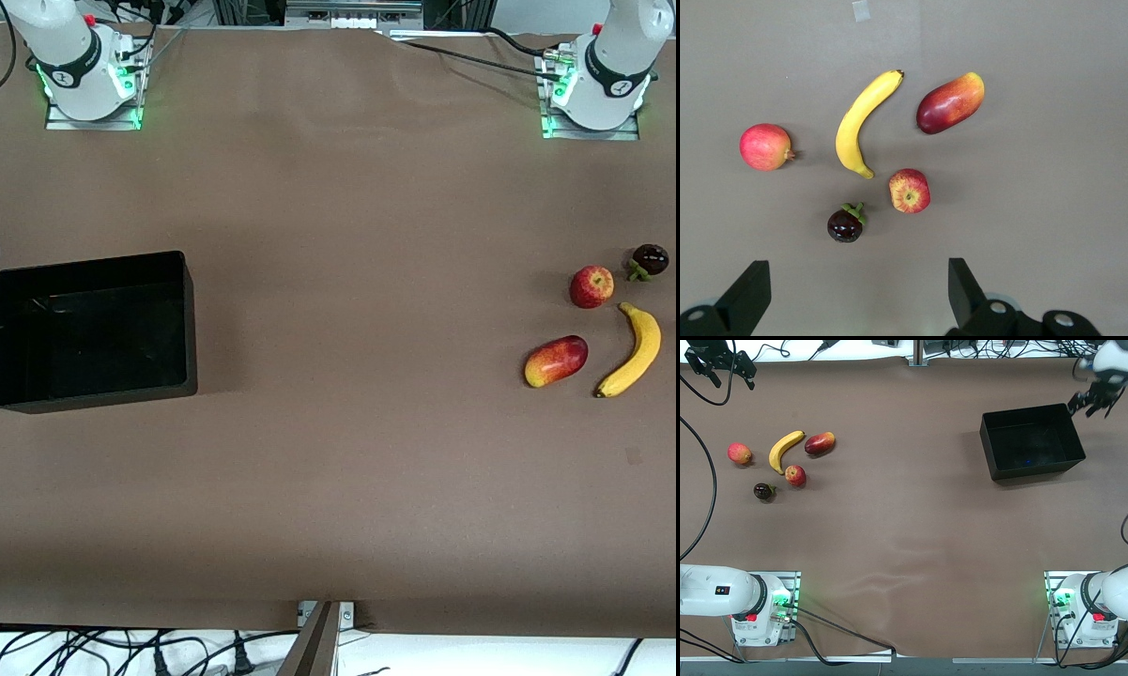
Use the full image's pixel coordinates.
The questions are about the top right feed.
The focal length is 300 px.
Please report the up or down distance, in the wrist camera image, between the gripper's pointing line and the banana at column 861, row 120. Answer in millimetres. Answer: In the wrist camera image, the vertical offset of the banana at column 861, row 120 from the gripper's pointing line is 83 millimeters up.
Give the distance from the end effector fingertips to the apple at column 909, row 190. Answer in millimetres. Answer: The apple at column 909, row 190 is located 323 millimeters from the end effector's fingertips.
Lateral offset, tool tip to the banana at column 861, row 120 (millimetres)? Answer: Lining my fingers up with the banana at column 861, row 120 takes a sideways move of 21 millimeters to the left.
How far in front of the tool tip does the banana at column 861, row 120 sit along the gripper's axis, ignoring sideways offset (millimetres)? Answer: The gripper's remaining advance to be level with the banana at column 861, row 120 is 329 millimeters.
